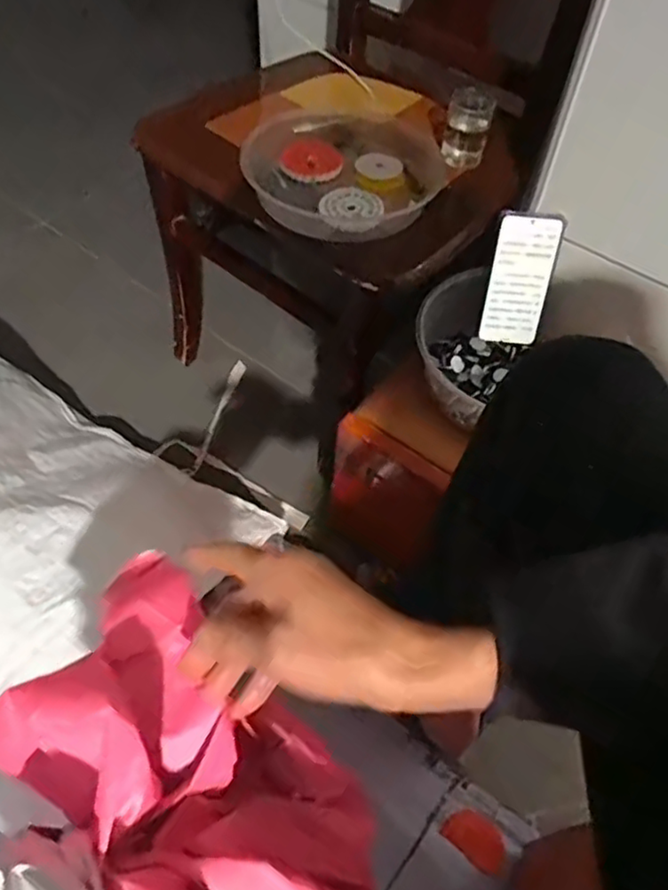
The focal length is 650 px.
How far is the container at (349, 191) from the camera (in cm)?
77.1
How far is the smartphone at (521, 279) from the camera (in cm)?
78.0
